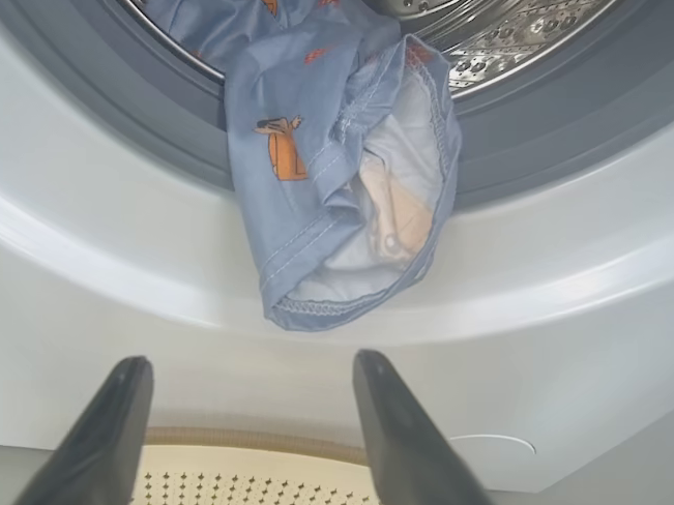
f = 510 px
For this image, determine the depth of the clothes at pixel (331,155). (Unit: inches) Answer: Roughly 7.8 in from the viewpoint.
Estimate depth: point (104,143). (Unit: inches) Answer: Somewhere near 7.8 in.
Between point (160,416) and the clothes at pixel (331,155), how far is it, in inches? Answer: That's roughly 9.1 in.
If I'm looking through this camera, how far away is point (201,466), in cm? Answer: Estimated at 31.9 cm.
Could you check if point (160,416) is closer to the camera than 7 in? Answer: No.
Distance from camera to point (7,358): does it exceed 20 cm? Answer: Yes.
